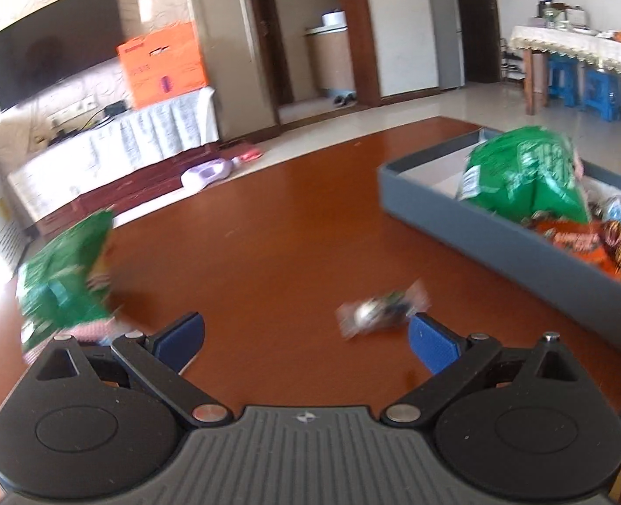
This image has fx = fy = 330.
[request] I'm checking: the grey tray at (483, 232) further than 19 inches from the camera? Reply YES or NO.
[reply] NO.
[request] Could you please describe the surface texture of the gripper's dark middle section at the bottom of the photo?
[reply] Ridged with vertical grooves
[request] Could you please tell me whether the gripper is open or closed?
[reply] The gripper is open.
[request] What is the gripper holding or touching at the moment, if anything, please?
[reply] Nothing
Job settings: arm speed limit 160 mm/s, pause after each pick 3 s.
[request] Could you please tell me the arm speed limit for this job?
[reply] The arm speed limit is 160 mm/s.
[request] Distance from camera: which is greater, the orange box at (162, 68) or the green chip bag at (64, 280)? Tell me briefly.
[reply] The more distant is the orange box.
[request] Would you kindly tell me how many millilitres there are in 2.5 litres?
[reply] There are 2,500 millilitres in 2.5 litres.
